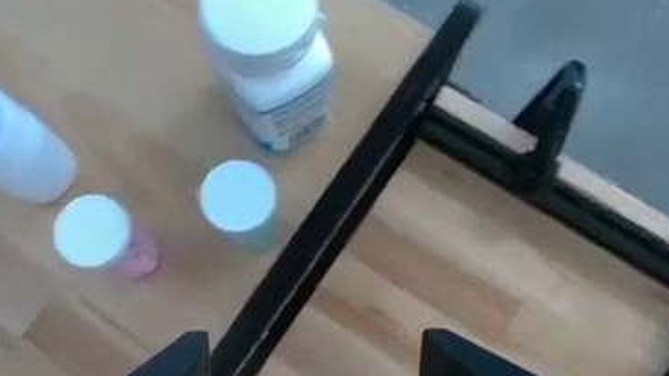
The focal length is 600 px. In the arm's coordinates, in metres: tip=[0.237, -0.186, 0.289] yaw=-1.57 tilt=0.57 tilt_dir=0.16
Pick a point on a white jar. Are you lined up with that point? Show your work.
White jar: at (266, 43)
Where the gripper would land: (330, 368)
Offset right in the picture ≈ -0.018 m
Offset up in the picture ≈ 0.102 m
Picture right, in the arm's axes = (cos(yaw), sin(yaw)) = (cos(-1.57), sin(-1.57)) = (0.001, -1.000)
Picture up, in the arm's axes = (-sin(yaw), cos(yaw)) = (1.000, 0.001)
Move = offset right * picture right + offset up * picture up = -0.018 * (0.001, -1.000) + 0.102 * (1.000, 0.001) = (0.102, 0.018) m
New position = tip + move = (0.237, -0.186) + (0.102, 0.018) = (0.339, -0.168) m
Distance to move = sqrt(0.102^2 + 0.018^2) = 0.104 m
Lined up (within 0.02 m)? 0.104 >= 0.02, so no
